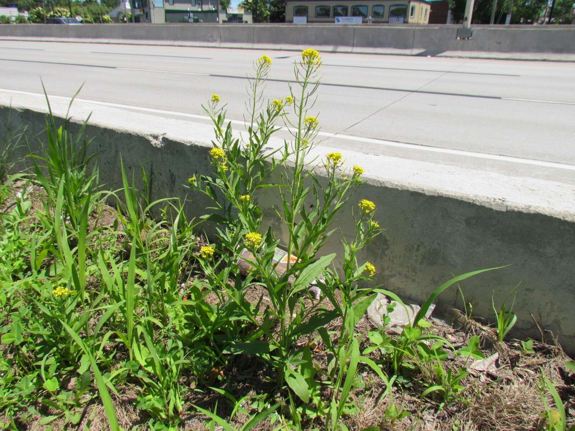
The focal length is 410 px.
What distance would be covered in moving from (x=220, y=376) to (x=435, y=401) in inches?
44.9

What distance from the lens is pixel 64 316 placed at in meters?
2.10

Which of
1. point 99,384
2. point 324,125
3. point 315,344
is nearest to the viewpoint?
point 99,384

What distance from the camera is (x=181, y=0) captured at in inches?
2881

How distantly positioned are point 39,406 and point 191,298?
3.24ft

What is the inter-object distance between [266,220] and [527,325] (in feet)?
5.89

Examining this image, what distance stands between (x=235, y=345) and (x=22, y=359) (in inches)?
48.4

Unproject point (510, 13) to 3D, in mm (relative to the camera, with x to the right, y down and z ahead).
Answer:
(25721, -23313, 47000)

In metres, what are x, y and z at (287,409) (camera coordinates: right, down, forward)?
(0.00, 0.98, 2.05)

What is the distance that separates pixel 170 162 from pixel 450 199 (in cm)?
209

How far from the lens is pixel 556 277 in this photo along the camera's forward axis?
216cm

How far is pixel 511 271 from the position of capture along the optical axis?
228 centimetres

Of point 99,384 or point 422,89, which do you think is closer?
point 99,384

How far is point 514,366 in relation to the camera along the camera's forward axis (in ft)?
7.45

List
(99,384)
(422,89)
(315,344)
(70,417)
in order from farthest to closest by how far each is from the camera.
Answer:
1. (422,89)
2. (315,344)
3. (70,417)
4. (99,384)

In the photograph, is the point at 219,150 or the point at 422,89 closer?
the point at 219,150

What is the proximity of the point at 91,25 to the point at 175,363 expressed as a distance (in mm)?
26486

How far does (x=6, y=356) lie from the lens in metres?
2.33

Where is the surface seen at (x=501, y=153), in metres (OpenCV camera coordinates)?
(2.41, -0.69, 4.58)

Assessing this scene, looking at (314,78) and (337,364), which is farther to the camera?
(314,78)

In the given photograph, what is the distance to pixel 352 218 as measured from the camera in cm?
264

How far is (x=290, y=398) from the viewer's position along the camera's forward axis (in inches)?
74.5

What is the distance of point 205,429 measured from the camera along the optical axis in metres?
2.00
